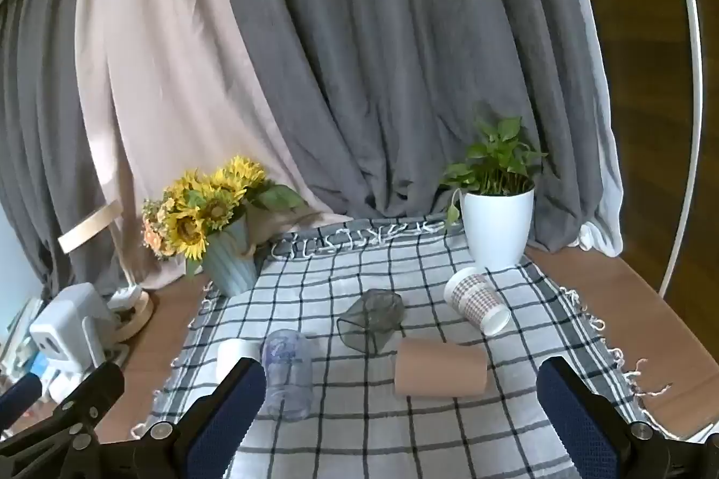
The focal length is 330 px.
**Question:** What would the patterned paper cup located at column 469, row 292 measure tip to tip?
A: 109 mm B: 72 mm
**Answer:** A: 109 mm

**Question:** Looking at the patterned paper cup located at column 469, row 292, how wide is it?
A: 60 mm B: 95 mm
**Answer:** A: 60 mm

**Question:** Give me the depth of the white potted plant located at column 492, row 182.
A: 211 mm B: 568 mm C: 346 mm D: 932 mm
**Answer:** B: 568 mm

